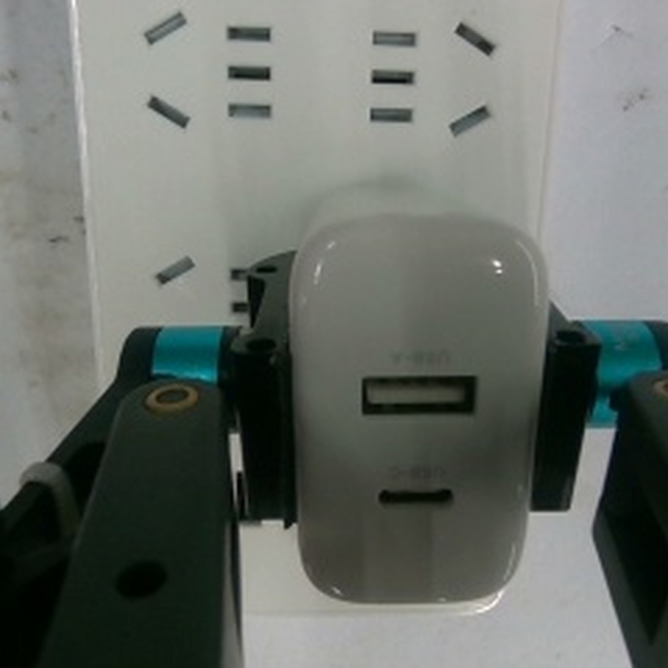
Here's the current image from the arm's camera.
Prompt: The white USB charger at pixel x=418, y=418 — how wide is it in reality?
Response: ~33 millimetres

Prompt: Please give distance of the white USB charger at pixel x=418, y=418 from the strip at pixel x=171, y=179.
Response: ~60 millimetres

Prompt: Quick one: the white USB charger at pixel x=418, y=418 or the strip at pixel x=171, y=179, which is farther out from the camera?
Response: The strip

